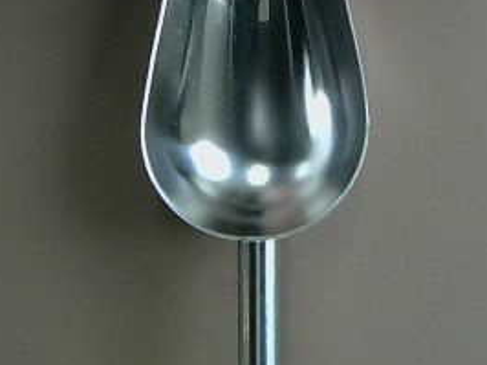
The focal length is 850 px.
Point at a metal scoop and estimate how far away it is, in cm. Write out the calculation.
Location: (255, 110)
Edges: (149, 169), (337, 200)
Apparent size = √((337 − 149)² + (200 − 169)²) = 191 px
True size ≈ 8.1 cm
Distance from the camera = focal length × true size ÷ apparent size = 850 × 8.1 ÷ 191 = 36.0 cm
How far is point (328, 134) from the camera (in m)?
0.375
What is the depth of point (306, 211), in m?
0.363
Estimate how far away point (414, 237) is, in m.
0.408
